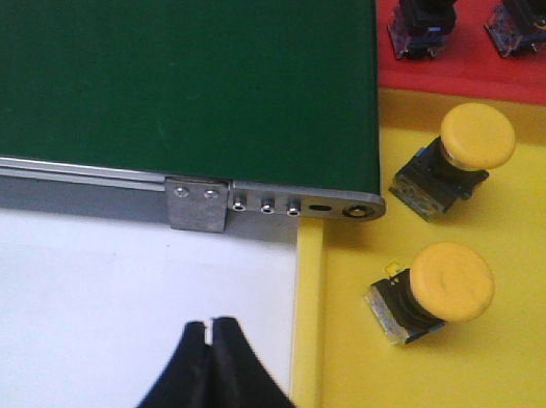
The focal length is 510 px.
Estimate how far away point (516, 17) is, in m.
0.36
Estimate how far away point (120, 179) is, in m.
0.27
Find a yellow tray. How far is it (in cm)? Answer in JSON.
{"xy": [447, 406], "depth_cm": 28.8}
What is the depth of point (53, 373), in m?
0.29
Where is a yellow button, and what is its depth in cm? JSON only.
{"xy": [452, 284], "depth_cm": 23.6}
